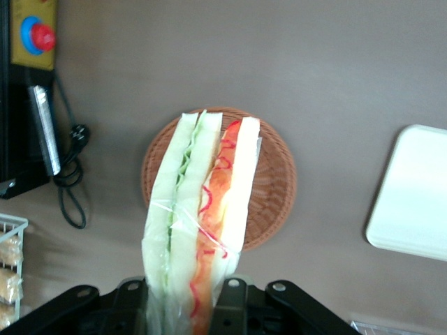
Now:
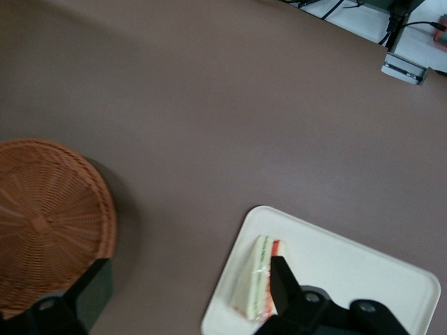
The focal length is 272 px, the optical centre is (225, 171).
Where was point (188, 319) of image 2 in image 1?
[353, 229]
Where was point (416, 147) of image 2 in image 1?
out of view
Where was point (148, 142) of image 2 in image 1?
[295, 86]
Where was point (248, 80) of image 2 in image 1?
out of view
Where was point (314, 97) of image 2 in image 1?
out of view
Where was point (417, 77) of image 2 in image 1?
out of view
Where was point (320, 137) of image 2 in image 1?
out of view
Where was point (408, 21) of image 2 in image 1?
out of view
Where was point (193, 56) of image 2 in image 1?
out of view
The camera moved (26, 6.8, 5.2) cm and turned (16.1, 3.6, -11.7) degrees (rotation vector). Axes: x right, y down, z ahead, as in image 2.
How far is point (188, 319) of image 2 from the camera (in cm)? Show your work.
Same point in image 1: (353, 229)
Lens distortion: small
Corrected for the turn = (353, 229) rotated by (-16.1, -3.6, 11.7) degrees = (323, 340)
Parallax in x = 323 - 188 = 135 px
Pixels from centre = 323 - 225 = 98 px
Depth = (focal length · move right - pixels from centre · move ahead) / parallax = (272 · 26 - 98 · 5.2) / 135 = (7072 - 509.6) / 135 = 6562.4 / 135 = 48.6 cm
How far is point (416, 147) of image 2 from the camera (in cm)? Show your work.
Same point in image 1: out of view, so can't triangulate
Estimated depth ≈ 50.5 cm
